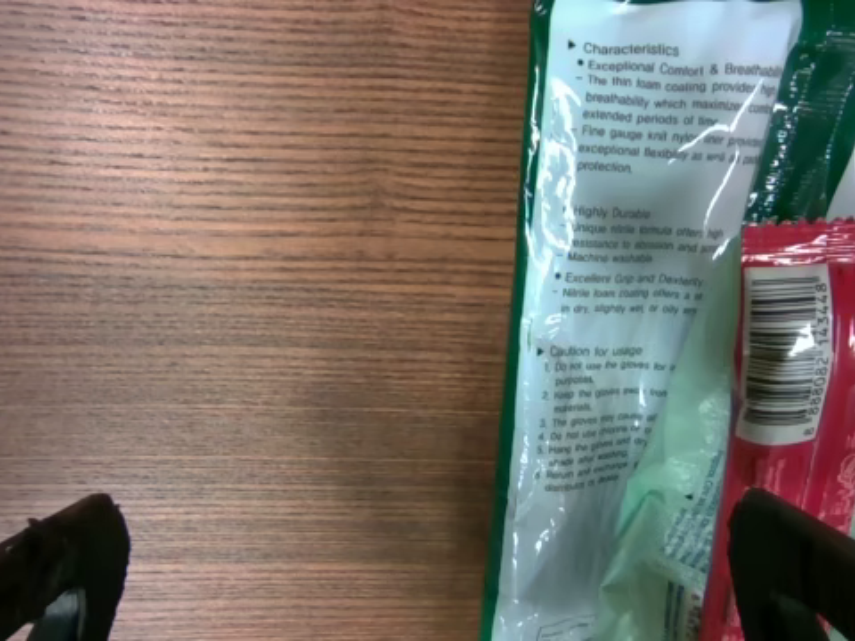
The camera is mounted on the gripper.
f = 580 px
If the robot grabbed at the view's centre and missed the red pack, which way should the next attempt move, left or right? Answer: Right
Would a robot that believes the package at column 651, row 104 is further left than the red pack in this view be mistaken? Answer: No
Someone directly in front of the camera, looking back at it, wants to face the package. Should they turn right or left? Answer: Left
